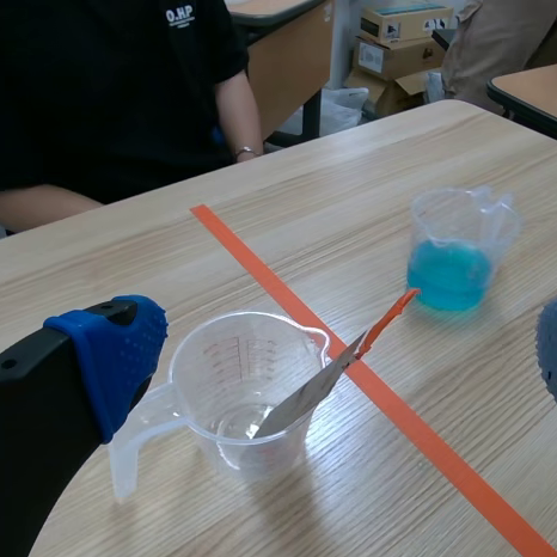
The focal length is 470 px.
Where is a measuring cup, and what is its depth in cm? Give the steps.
Pixel: (463, 230)
Edges: (460, 309), (467, 189)
Size in the image = √((467 − 460)² + (309 − 189)²) = 120 px
True size ≈ 11.3 cm
Depth = focal length × true size ÷ size in the image = 470 × 11.3 ÷ 120 = 44.3 cm
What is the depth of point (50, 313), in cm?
42.4
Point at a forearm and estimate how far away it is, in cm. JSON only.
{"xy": [19, 209], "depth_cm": 62.5}
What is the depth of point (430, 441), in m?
0.347
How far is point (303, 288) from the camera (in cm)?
46.1
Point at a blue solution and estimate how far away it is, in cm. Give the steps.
Pixel: (450, 274)
Edges: (407, 274), (490, 278)
Size in the image = √((490 − 407)² + (278 − 274)²) = 83 px
True size ≈ 7.3 cm
Depth = focal length × true size ÷ size in the image = 470 × 7.3 ÷ 83 = 41.3 cm
